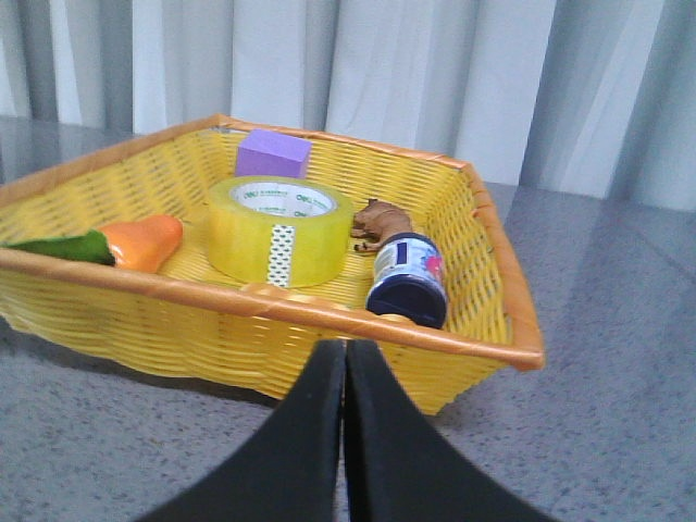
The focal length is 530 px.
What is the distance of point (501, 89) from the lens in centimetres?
69.7

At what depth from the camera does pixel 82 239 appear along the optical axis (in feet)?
0.889

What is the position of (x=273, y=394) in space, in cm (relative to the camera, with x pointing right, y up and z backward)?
(-3.4, -7.1, -26.1)

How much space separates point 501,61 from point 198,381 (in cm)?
57.3

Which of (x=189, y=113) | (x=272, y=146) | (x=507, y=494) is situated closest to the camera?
(x=507, y=494)

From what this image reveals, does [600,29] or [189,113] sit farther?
[189,113]

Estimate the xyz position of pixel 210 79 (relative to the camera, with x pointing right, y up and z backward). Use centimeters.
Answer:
(-18.4, 23.1, -73.8)

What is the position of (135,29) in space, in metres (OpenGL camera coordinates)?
(-0.271, 0.284, -0.701)

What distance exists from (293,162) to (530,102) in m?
0.381

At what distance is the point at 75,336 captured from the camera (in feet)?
0.839

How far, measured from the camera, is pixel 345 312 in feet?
0.713

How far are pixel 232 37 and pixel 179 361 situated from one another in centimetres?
56.2

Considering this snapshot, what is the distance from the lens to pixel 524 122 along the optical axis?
2.341 ft

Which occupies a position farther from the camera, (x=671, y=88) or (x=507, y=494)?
(x=671, y=88)

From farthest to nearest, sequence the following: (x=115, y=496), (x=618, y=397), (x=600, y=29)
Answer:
(x=600, y=29), (x=618, y=397), (x=115, y=496)

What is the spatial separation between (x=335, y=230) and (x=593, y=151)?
50.5 cm

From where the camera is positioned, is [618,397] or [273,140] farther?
[273,140]

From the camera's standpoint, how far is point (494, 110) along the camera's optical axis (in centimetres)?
70.9

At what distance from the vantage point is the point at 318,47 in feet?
2.328

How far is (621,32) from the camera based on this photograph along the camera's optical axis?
65.3 cm

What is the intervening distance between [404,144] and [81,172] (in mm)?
470

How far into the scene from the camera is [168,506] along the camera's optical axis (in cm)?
5.8

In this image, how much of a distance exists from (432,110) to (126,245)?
20.63 inches
